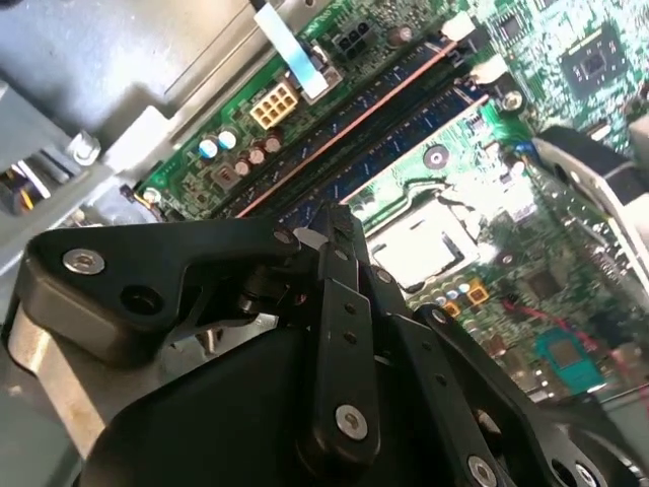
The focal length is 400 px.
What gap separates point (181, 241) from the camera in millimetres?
87

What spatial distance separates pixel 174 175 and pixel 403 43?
0.390 feet

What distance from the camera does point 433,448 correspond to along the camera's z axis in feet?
0.220

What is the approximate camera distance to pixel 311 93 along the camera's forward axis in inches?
5.95

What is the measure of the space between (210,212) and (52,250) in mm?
137

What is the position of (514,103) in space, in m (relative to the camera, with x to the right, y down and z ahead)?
(0.083, -0.060, 0.173)

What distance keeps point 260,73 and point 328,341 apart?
0.431 feet

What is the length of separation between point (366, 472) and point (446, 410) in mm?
20

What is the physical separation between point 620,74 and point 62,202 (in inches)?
9.26

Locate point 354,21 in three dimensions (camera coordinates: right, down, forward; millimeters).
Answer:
(12, -87, 157)

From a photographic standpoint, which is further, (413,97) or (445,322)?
(413,97)

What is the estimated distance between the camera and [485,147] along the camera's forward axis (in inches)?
7.26

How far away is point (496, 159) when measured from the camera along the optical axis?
189 millimetres

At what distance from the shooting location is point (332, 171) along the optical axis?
18.5 cm

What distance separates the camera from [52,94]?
18.9 centimetres

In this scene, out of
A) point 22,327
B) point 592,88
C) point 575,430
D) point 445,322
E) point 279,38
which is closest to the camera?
point 22,327

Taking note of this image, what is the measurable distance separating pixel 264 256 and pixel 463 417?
0.057 m

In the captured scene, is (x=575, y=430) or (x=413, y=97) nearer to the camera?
(x=413, y=97)

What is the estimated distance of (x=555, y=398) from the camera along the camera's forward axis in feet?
0.722

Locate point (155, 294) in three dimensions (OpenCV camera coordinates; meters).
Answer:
(-0.030, 0.009, 0.071)

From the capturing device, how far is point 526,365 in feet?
0.826

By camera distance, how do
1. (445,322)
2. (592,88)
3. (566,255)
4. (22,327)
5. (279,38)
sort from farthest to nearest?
(566,255)
(592,88)
(279,38)
(445,322)
(22,327)

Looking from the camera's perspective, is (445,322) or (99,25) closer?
(445,322)
